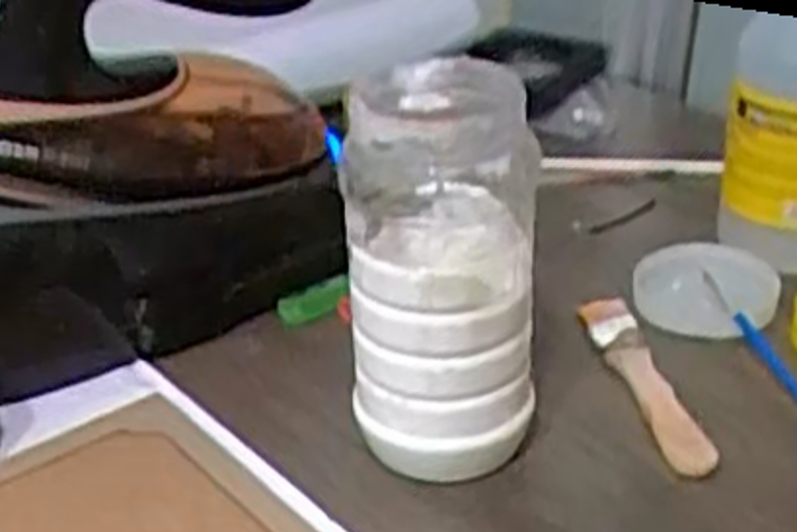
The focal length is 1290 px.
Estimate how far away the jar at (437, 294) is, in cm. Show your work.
Edge pixels: (437, 58), (437, 482)
Actual size across the view ≈ 17.7 cm
Size in pixels = 482 − 58 = 424 px
Distance from the camera = focal length × actual size / size in pixels = 1290 × 17.7 / 424 = 53.9 cm
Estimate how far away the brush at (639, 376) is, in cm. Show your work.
Edge pixels: (595, 300), (705, 476)
Actual size across the view ≈ 9.6 cm
Size in pixels = √((705 − 595)² + (476 − 300)²) = 208 px
Distance from the camera = focal length × actual size / size in pixels = 1290 × 9.6 / 208 = 59.5 cm
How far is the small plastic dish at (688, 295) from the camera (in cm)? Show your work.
Edge pixels: (632, 291), (781, 291)
Actual size across the view ≈ 7.4 cm
Size in pixels = 781 − 632 = 149 px
Distance from the camera = focal length × actual size / size in pixels = 1290 × 7.4 / 149 = 64.1 cm
